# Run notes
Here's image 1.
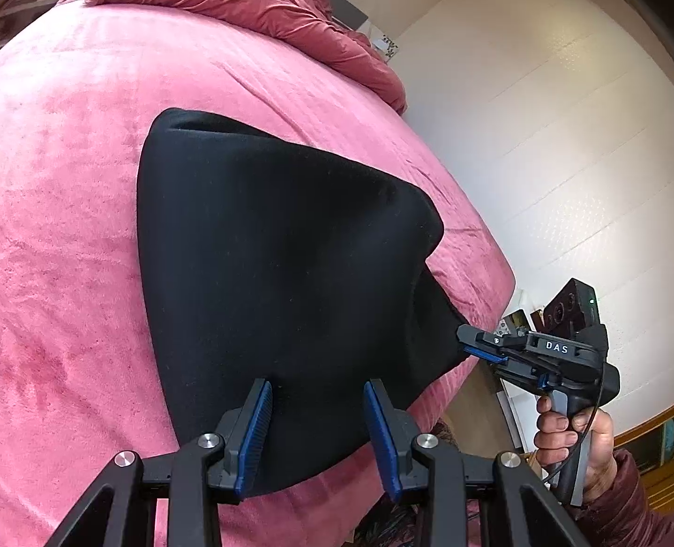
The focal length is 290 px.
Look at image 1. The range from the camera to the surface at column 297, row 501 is 155 millimetres.
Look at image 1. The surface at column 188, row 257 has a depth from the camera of 130 millimetres.
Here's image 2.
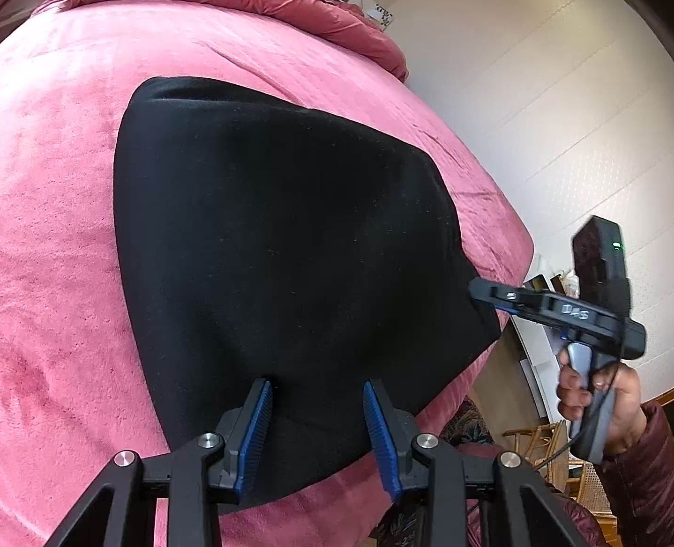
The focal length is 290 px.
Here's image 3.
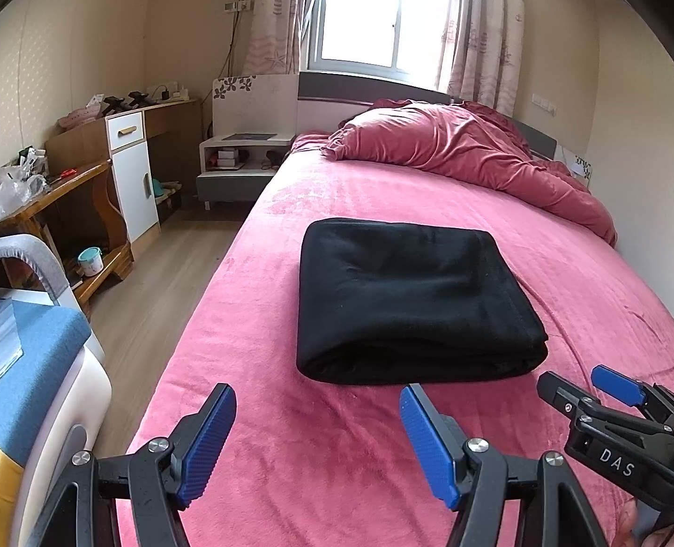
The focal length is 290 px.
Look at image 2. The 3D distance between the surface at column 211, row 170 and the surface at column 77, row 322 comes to 118 millimetres.
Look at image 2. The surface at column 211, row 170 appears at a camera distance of 155 millimetres.
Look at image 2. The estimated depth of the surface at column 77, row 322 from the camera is 105 millimetres.
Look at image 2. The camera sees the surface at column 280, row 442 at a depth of 129 millimetres.
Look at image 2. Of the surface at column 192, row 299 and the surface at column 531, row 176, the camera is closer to the surface at column 192, row 299.
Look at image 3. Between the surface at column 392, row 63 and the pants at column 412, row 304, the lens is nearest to the pants at column 412, row 304.
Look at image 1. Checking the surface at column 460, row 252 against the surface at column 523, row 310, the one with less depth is the surface at column 460, row 252.
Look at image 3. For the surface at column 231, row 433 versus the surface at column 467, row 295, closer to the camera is the surface at column 231, row 433.
